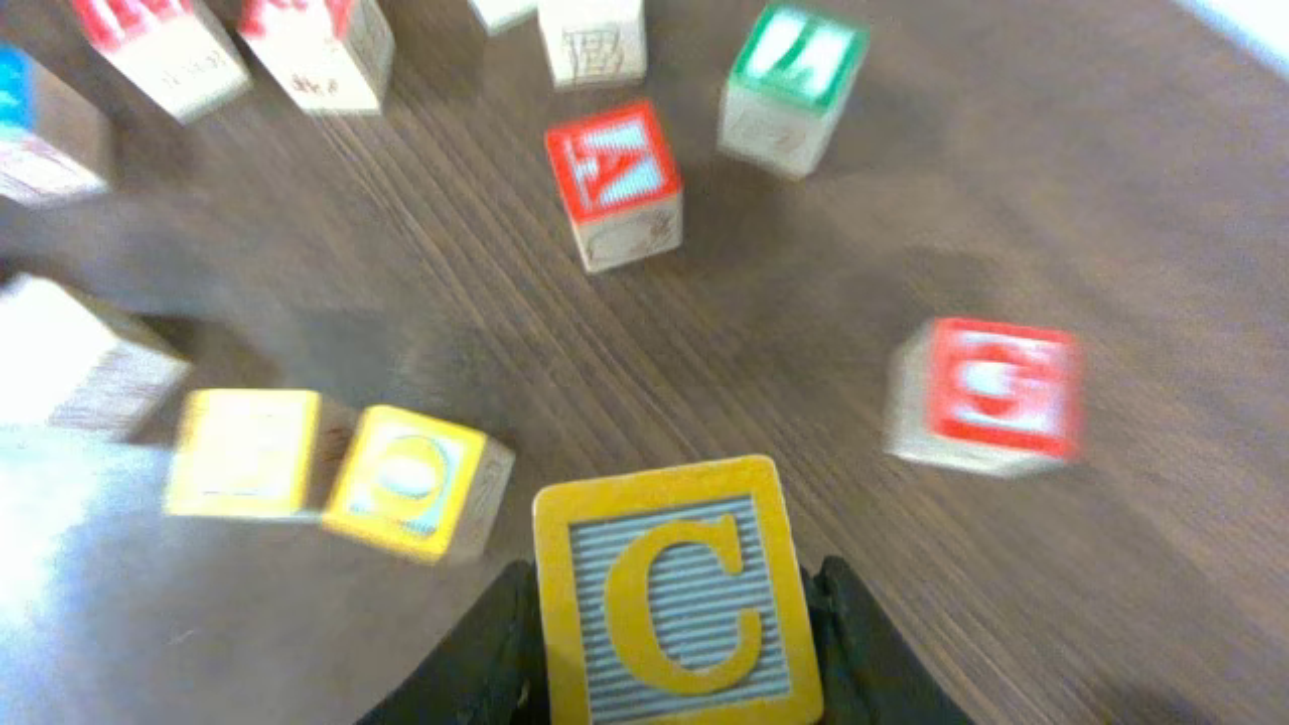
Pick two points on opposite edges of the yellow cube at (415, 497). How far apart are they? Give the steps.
Actual size ≈ 3.1 cm
Endpoints: (397, 552), (442, 421)
Apparent size = √((442 - 397)² + (552 - 421)²) = 139 px
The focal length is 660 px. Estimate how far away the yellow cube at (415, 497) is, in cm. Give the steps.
Distance = focal length × actual size / apparent size = 660 × 3.1 / 139 = 14.7 cm
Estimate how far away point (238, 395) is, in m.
0.162
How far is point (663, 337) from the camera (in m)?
0.192
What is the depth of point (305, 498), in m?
0.156
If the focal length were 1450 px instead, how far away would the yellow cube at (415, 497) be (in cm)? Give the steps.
Distance = focal length × actual size / apparent size = 1450 × 3.1 / 139 = 32.3 cm
